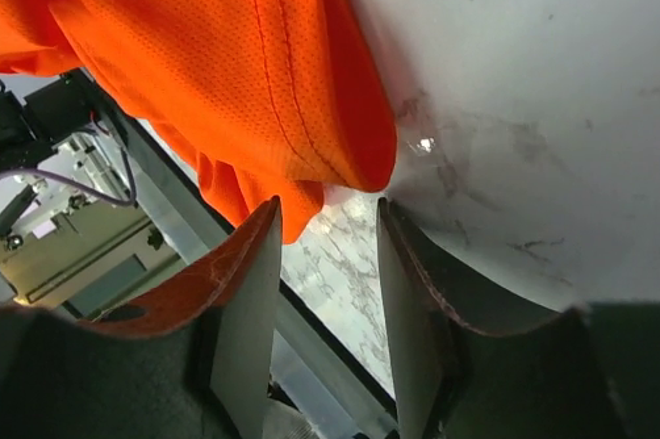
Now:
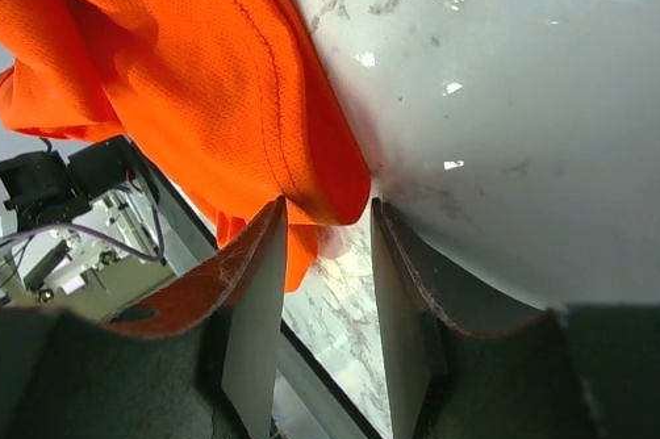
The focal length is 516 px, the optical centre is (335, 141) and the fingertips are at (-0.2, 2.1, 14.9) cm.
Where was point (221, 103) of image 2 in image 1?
[204, 35]
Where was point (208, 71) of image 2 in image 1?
out of view
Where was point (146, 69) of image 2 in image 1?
out of view
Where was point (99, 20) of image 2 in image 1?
out of view
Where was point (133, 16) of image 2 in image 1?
out of view
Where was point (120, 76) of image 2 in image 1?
out of view
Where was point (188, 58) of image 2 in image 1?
out of view
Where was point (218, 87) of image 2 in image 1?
[201, 14]
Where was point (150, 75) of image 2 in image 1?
out of view
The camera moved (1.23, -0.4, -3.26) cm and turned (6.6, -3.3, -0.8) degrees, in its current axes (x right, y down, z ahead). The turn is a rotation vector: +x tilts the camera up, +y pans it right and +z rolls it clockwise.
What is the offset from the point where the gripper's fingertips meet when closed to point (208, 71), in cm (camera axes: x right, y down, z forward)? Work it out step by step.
In image 1: out of view, so can't triangulate
Depth: about 15.3 cm
Right of the camera = (x - centre x) * depth / focal length = (208 - 335) * 15.3 / 516 = -3.8 cm
Down from the camera = (y - centre y) * depth / focal length = (71 - 141) * 15.3 / 516 = -2.1 cm
From the fingertips = (right, down, depth) - fingertips = (-3.8, -2.1, 15.3) - (-0.2, 2.1, 14.9) = (-3.6, -4.2, 0.4) cm
Between the fingers? no
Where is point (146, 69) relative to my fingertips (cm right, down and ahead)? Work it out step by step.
In image 1: out of view, so can't triangulate
Depth: about 16.6 cm
Right of the camera = (x - centre x) * depth / focal length = (146 - 335) * 16.6 / 516 = -6.1 cm
Down from the camera = (y - centre y) * depth / focal length = (69 - 141) * 16.6 / 516 = -2.3 cm
From the fingertips = (right, down, depth) - fingertips = (-6.1, -2.3, 16.6) - (-0.2, 2.1, 14.9) = (-5.9, -4.4, 1.7) cm
Between the fingers? no
